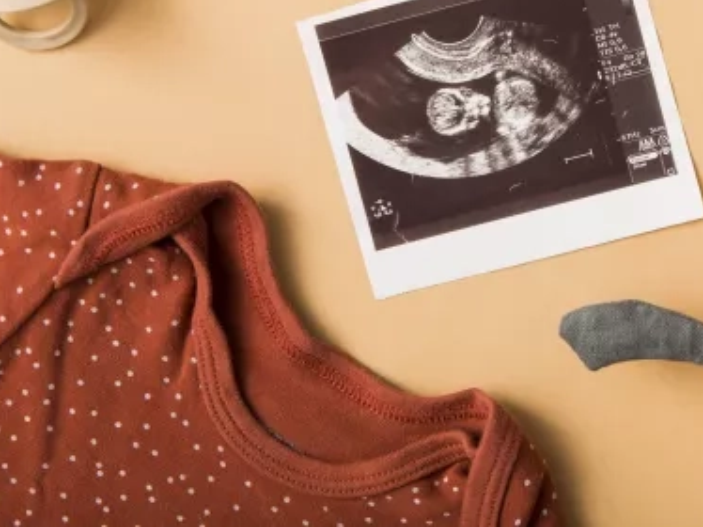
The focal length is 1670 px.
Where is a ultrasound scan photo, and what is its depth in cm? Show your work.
Location: (495, 98)
Endpoints: (333, 136), (664, 72)
Apparent span = √((664 − 333)² + (136 − 72)²) = 337 px
Real span ≈ 11.1 cm
Distance from the camera = focal length × real span ÷ apparent span = 1670 × 11.1 ÷ 337 = 55.0 cm
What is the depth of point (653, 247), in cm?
54.7
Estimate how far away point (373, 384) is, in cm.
54.1
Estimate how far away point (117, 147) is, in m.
0.555
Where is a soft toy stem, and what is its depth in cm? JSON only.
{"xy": [655, 339], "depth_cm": 51.6}
